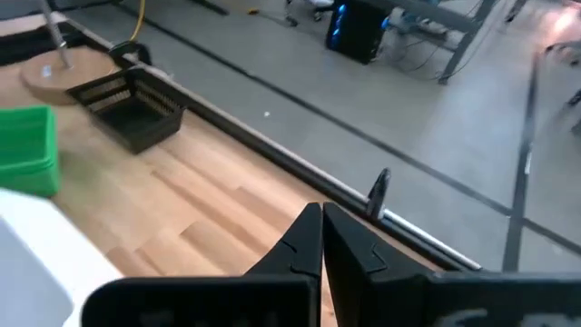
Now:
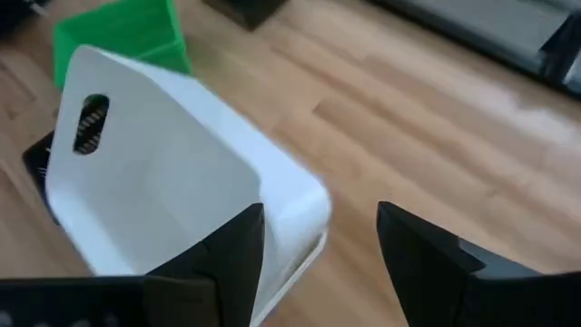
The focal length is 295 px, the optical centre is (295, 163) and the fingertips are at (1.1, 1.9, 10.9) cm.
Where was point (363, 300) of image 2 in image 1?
out of view
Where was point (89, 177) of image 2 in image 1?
out of view
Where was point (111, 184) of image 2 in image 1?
out of view
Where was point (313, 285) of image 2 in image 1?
out of view
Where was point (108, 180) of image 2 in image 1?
out of view
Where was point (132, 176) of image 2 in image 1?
out of view
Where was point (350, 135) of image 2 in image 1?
[213, 260]
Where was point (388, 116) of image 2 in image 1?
[249, 242]
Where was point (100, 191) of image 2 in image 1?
out of view
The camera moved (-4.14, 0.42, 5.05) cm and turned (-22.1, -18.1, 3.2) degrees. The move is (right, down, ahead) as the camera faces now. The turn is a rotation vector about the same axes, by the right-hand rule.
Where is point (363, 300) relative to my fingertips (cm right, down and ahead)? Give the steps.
In image 1: out of view, so can't triangulate
Estimated depth: about 27.9 cm
Right of the camera = (x - centre x) * depth / focal length = (363 - 295) * 27.9 / 295 = 6.4 cm
Down from the camera = (y - centre y) * depth / focal length = (300 - 163) * 27.9 / 295 = 13.0 cm
From the fingertips = (right, down, depth) - fingertips = (6.4, 13.0, 27.9) - (1.1, 1.9, 10.9) = (5.3, 11.1, 17.0) cm
Between the fingers? no
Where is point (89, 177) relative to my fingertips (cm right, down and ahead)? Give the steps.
In image 1: out of view, so can't triangulate
Estimated depth: about 24.0 cm
Right of the camera: about -17.0 cm
Down from the camera: about 1.1 cm
From the fingertips = (right, down, depth) - fingertips = (-17.0, 1.1, 24.0) - (1.1, 1.9, 10.9) = (-18.1, -0.8, 13.1) cm
Between the fingers? no
